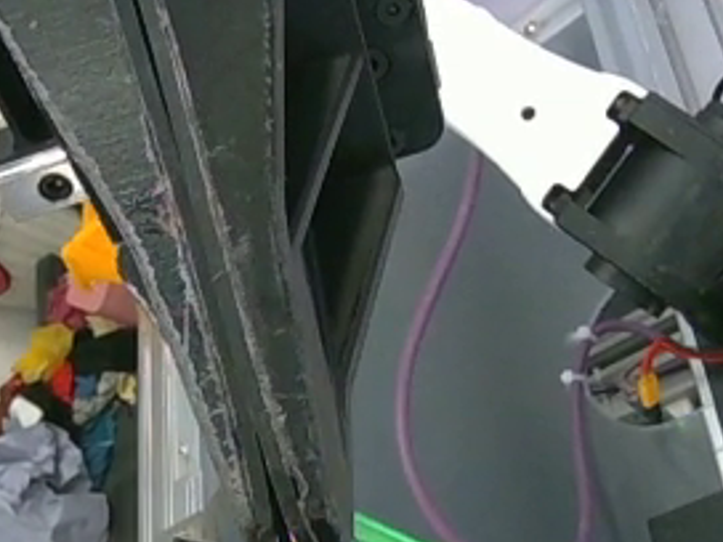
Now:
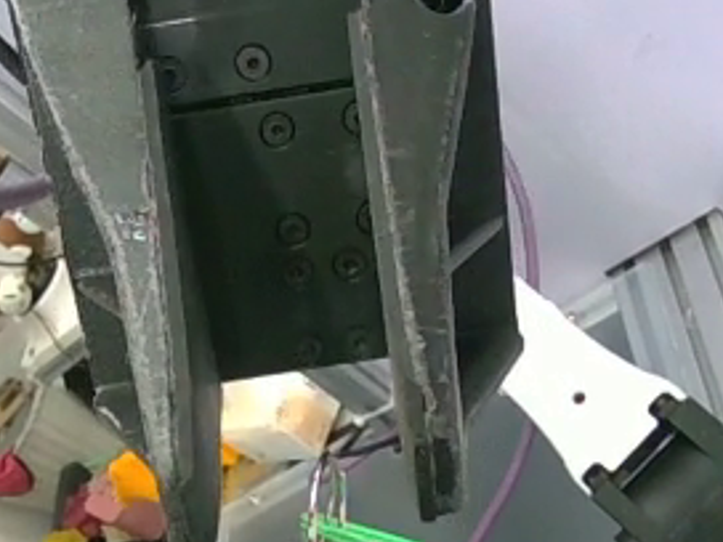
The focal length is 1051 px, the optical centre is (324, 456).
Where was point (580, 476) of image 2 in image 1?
[540, 203]
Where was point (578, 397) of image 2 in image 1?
[527, 112]
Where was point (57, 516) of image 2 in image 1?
[39, 312]
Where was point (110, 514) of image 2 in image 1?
[92, 303]
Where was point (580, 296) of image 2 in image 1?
[539, 3]
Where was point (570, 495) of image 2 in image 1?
[530, 225]
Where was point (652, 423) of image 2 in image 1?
[613, 129]
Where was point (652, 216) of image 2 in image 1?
out of view
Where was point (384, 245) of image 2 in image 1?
moved
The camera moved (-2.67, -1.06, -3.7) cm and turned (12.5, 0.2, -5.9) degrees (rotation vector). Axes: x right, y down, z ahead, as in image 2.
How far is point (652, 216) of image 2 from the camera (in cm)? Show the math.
Match in image 1: out of view, so can't triangulate
Depth by eye: about 75.8 cm
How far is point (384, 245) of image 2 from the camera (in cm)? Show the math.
Match in image 1: it moved, so can't triangulate
Depth by eye: about 14.5 cm
